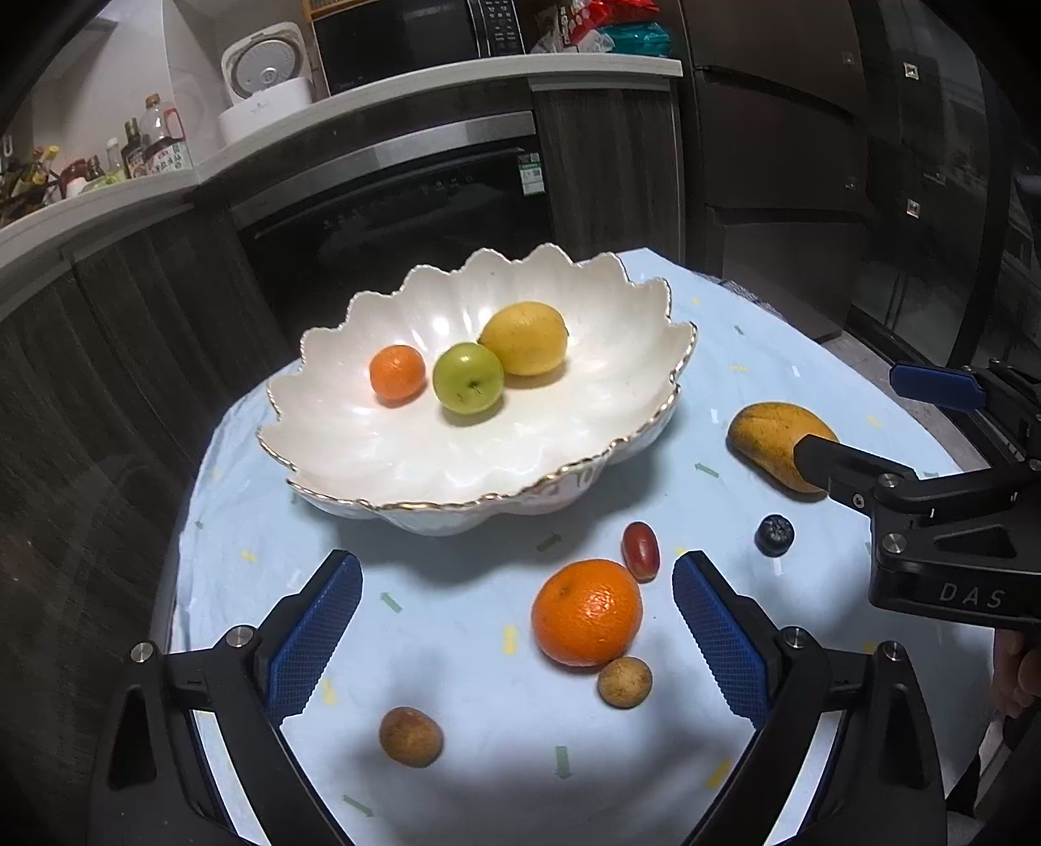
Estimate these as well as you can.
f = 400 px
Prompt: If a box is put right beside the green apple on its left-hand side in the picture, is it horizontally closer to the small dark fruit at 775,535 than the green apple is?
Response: no

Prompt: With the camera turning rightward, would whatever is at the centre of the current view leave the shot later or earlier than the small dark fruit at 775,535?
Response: earlier

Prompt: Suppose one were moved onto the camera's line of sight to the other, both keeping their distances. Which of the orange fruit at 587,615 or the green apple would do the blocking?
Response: the orange fruit

